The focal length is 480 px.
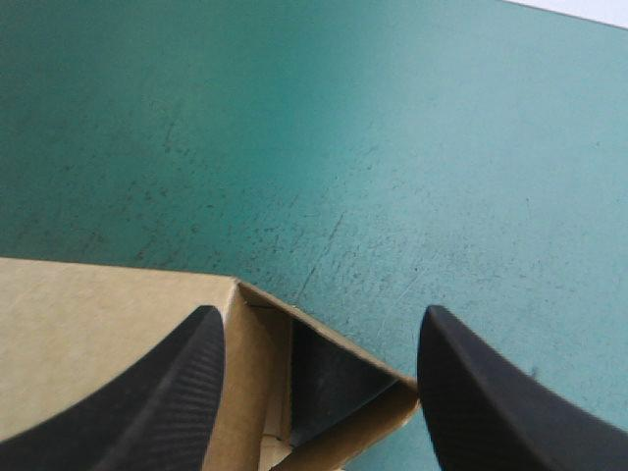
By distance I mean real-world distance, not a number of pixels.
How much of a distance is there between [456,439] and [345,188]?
0.361 metres

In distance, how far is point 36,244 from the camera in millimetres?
453

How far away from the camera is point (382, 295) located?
0.412m

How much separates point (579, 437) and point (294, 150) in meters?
0.413

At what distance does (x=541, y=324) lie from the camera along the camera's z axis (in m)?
0.394

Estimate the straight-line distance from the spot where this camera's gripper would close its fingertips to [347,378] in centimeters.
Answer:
28.6

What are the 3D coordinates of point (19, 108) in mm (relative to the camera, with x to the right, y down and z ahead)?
(-304, -108, 507)

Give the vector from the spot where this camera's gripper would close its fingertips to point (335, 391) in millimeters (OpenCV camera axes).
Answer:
(16, 110, 264)

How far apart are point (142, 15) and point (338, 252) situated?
1.135ft

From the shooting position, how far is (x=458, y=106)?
470 mm

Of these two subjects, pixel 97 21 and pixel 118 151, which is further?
pixel 97 21

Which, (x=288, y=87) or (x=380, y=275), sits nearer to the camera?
(x=380, y=275)

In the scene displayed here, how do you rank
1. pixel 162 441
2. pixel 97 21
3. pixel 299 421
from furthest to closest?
pixel 97 21 → pixel 299 421 → pixel 162 441

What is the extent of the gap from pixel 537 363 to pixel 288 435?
202 mm

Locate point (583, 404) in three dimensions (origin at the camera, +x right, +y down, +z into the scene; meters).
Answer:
(0.205, 0.146, 0.371)

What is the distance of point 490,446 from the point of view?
0.254 feet

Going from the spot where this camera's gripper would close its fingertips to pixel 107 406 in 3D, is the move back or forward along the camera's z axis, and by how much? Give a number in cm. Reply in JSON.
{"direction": "back", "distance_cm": 4.6}

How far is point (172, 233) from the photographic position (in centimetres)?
44.7

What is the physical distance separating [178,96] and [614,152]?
16.51 inches

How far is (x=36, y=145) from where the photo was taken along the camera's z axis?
0.490 metres

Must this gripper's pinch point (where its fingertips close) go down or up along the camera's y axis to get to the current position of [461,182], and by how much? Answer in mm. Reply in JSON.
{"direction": "up", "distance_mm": 60}

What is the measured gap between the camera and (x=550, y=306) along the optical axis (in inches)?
15.67

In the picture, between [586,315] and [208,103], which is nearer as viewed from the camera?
[586,315]

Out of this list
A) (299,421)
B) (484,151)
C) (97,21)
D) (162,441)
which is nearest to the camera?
(162,441)

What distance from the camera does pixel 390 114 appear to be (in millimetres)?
473

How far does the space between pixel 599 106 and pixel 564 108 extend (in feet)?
0.102

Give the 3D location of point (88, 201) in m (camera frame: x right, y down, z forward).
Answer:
(-0.213, -0.011, 0.465)
